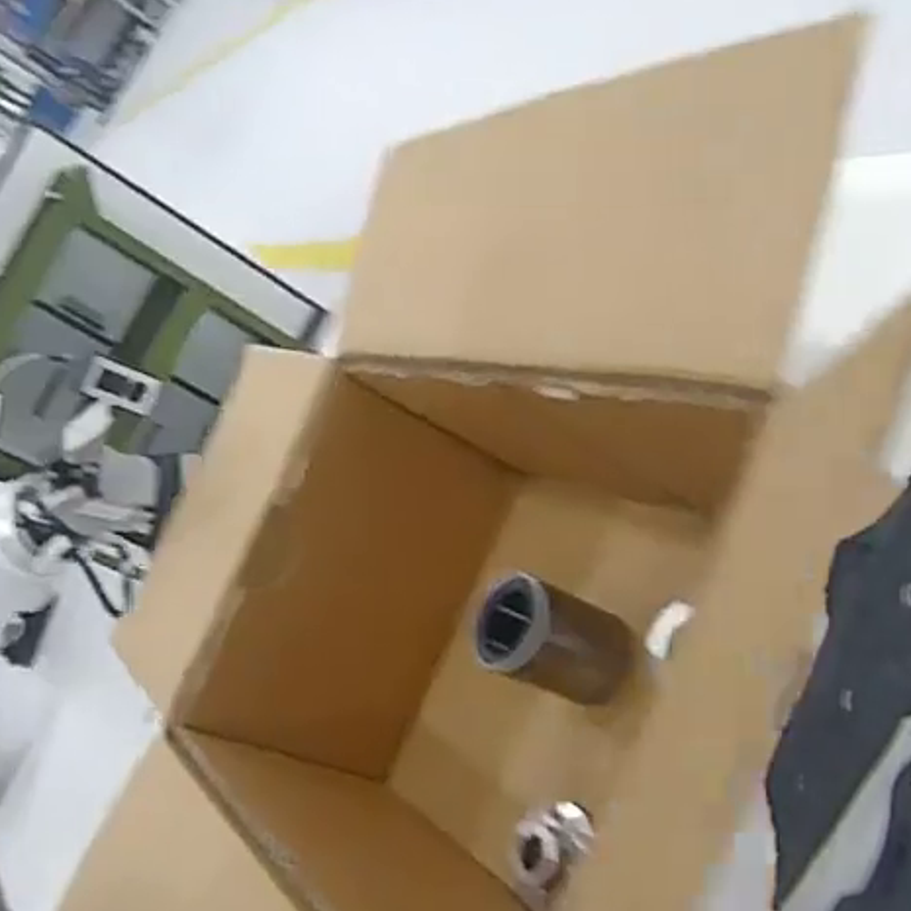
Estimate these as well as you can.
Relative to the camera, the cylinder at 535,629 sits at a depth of 45.0 centimeters.
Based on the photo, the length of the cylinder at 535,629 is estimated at 8.4 centimeters.
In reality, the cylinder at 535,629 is 4.7 centimeters wide.
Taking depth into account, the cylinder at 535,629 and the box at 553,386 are 13.0 centimeters apart.
